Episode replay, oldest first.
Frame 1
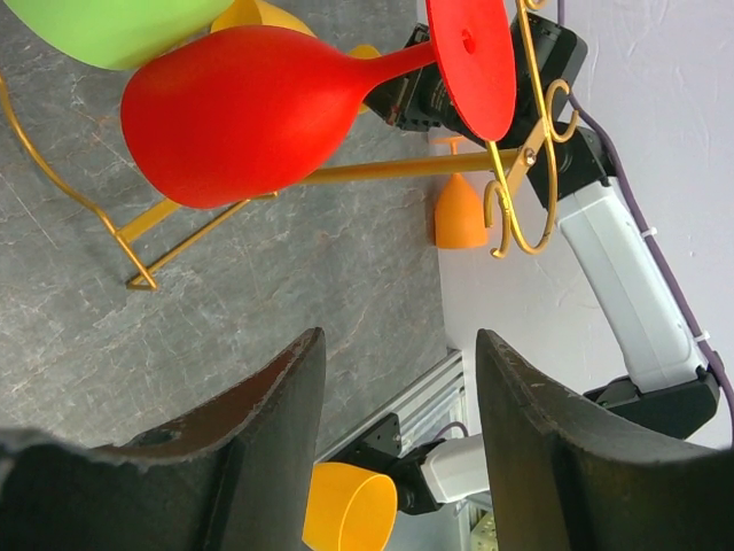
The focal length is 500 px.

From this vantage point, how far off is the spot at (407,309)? 75.7 cm.
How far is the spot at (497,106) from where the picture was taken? 18.9 cm.
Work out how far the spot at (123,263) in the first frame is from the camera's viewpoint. 43.2 cm.
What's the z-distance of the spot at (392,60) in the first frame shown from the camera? 19.4 cm.
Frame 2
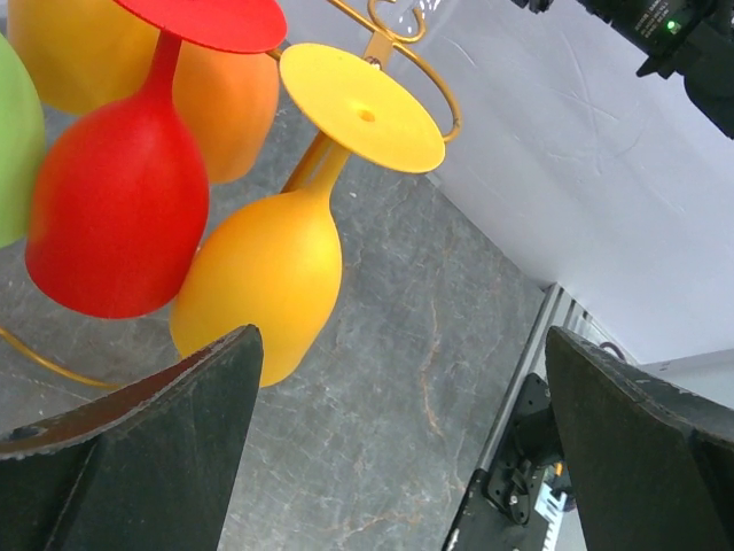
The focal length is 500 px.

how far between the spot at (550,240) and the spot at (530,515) 41.6 cm.
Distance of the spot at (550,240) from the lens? 77.8 cm.
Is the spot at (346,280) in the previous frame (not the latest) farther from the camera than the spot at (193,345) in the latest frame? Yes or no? Yes.
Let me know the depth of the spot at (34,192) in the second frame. 25.5 cm.
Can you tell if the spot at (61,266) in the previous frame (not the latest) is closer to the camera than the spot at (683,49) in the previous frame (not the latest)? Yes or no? Yes.
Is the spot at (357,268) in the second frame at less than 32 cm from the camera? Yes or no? No.
